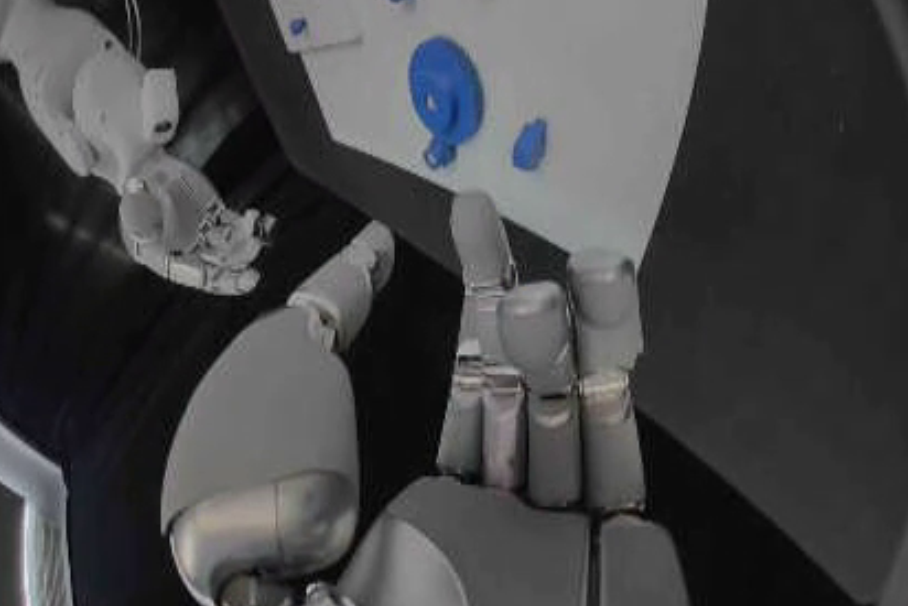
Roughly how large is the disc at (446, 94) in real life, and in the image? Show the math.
Real span ≈ 6.1 cm
Edges: (432, 38), (460, 144)
Span in pixels = √((460 - 432)² + (144 - 38)²) = 110 px
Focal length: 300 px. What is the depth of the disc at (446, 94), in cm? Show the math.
Depth = focal length × real span / span in pixels = 300 × 6.1 / 110 = 16.6 cm
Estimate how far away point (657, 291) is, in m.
0.16
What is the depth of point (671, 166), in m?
0.11
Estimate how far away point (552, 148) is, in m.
0.16
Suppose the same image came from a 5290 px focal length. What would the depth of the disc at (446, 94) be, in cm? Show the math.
Depth = focal length × real span / span in pixels = 5290 × 6.1 / 110 = 293.4 cm
